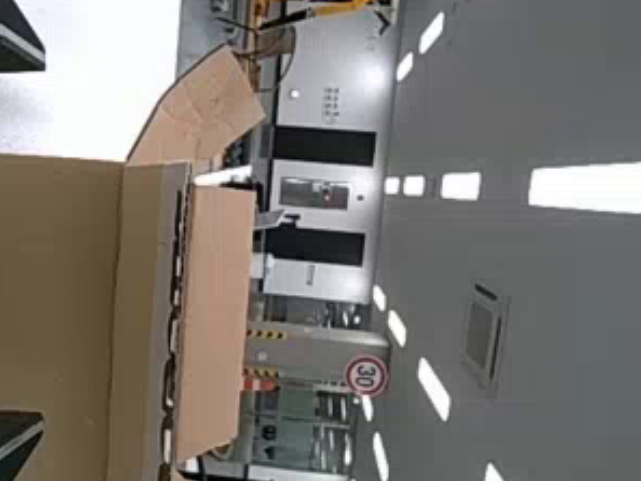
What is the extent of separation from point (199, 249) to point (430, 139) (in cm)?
725.8

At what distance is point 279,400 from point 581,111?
1026.0cm

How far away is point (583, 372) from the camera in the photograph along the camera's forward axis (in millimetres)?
2947

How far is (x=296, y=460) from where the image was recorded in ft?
38.741

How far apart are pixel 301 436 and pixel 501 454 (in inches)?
344.93

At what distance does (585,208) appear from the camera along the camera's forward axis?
3.052 m

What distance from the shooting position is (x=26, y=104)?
0.349 meters

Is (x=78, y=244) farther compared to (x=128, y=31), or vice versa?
(x=128, y=31)

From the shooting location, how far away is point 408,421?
22.355ft

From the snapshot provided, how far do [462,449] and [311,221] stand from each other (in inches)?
266.37

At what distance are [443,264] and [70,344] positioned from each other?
19.356 ft

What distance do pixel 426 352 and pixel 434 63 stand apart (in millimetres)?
4359

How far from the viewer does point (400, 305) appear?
26.889 ft

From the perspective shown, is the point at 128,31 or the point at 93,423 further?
the point at 128,31

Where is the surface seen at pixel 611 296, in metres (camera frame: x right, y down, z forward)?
(1.608, 0.314, 2.769)

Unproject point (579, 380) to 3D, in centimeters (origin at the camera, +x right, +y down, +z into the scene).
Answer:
(155.1, 85.1, 298.4)

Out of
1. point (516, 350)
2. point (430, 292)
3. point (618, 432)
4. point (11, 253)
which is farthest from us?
point (430, 292)

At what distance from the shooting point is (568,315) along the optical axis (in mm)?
3171

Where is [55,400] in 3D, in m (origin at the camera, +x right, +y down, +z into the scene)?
(-0.177, 0.107, 0.292)

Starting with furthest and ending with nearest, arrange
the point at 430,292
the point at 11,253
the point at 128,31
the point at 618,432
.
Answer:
the point at 430,292 → the point at 618,432 → the point at 128,31 → the point at 11,253

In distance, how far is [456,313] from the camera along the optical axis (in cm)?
529.8

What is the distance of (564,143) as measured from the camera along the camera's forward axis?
3437mm

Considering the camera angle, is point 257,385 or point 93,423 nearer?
point 93,423
